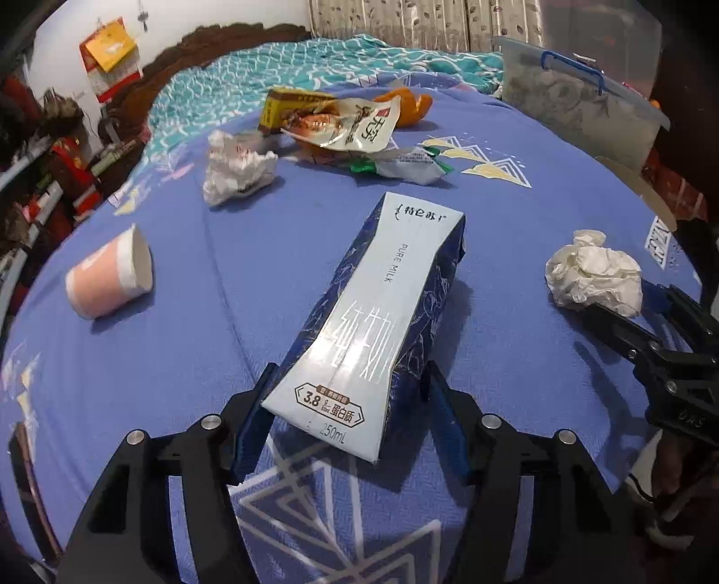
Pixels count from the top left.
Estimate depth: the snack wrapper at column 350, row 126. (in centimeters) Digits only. 22.6
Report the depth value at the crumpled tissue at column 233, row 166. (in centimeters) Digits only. 21.4
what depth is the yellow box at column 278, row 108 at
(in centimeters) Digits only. 25.8
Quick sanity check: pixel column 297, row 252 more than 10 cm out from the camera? Yes.
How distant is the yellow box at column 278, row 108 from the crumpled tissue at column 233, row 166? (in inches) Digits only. 4.5
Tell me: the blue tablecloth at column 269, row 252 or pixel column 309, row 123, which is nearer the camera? blue tablecloth at column 269, row 252
